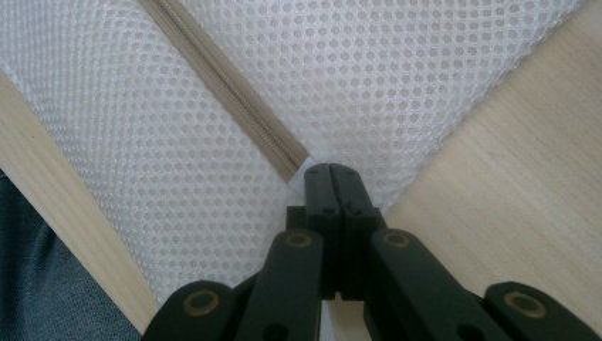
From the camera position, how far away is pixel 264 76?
0.364ft

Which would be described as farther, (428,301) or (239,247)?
(239,247)

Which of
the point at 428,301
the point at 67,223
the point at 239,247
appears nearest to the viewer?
the point at 428,301

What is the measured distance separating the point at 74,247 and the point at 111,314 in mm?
51

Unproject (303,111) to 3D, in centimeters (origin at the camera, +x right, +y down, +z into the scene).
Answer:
(0.1, -2.1, 10.9)

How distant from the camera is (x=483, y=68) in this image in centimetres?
10.2

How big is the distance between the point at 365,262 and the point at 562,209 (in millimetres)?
81

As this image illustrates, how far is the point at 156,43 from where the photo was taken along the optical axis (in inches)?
4.58

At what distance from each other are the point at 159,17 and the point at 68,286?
145 mm

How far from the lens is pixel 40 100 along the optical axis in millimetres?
125

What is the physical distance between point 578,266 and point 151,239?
151 mm

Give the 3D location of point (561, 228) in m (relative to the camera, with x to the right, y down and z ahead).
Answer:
(0.089, 0.020, 0.105)

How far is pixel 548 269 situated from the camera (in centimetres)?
10.5

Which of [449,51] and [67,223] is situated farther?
[67,223]

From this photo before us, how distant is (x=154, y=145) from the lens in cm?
11.4

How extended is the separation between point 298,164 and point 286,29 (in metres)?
0.048

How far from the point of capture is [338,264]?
7.3 cm

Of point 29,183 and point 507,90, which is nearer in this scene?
point 507,90

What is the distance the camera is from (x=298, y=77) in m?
0.109

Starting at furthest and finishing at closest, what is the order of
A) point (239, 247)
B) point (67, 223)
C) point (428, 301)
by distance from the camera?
1. point (67, 223)
2. point (239, 247)
3. point (428, 301)

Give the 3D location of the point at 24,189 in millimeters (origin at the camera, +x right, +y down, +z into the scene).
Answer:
(-116, 8, 129)

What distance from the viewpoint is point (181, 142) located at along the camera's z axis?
0.372 feet

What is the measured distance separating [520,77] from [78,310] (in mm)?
222
